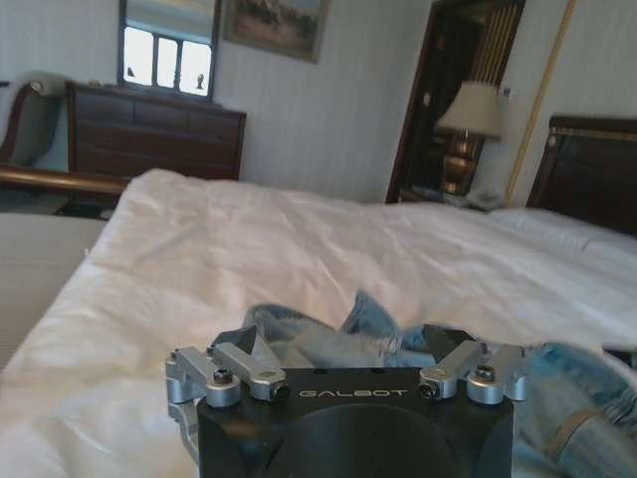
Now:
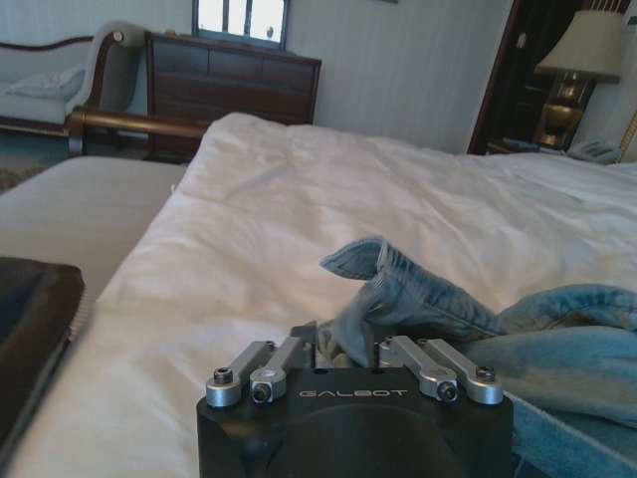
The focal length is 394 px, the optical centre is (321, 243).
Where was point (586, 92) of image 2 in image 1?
[478, 146]
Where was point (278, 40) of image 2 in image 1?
[205, 92]
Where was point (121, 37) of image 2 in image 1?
[40, 87]
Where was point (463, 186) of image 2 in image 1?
[360, 239]
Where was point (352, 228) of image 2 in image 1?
[245, 290]
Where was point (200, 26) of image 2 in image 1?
[126, 76]
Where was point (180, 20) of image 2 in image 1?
[105, 69]
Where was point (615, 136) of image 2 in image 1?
[502, 184]
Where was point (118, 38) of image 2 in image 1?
[37, 88]
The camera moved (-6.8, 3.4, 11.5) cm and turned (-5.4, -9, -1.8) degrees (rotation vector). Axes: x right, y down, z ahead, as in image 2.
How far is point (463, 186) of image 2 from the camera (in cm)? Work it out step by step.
In image 1: (360, 239)
Lens distortion: small
With the camera's turn undone = (360, 239) rotated by (5.4, 9, 1.8) degrees = (425, 203)
Parallax in x = 425 - 463 = -38 px
Pixels from centre = 425 - 321 = 104 px
Depth = (focal length * move right - pixels from centre * move ahead) / parallax = (394 * (-6.8) - 104 * 11.5) / (-38) = (-2679.2 - 1196) / (-38) = -3875.2 / (-38) = 102.0 cm
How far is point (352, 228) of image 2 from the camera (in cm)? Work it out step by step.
In image 1: (245, 290)
Lens distortion: small
With the camera's turn undone = (245, 290) rotated by (5.4, 9, 1.8) degrees = (307, 251)
Parallax in x = 307 - 352 = -45 px
Pixels from centre = 307 - 321 = -14 px
Depth = (focal length * move right - pixels from centre * move ahead) / parallax = (394 * (-6.8) - (-14) * 11.5) / (-45) = (-2679.2 - (-161)) / (-45) = -2518.2 / (-45) = 56.0 cm
